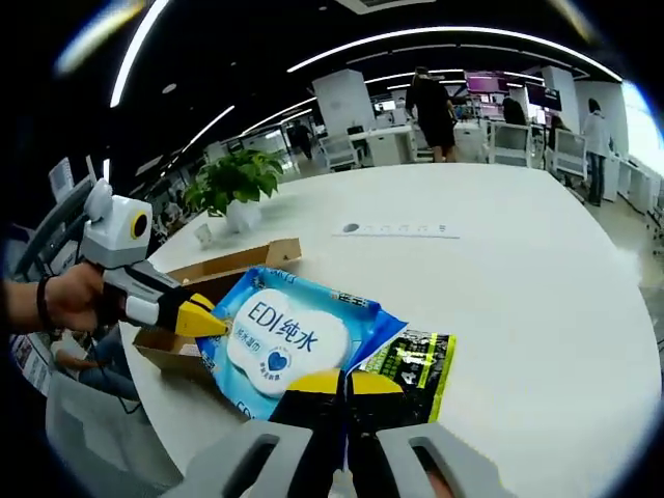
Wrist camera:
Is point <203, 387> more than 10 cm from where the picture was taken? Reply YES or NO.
YES
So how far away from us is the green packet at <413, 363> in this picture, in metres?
0.223 m
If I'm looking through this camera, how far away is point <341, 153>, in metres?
3.018 m
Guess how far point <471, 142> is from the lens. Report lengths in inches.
83.3 in
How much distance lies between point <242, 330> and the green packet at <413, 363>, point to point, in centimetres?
18.3 cm
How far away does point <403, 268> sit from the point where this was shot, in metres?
0.361 m
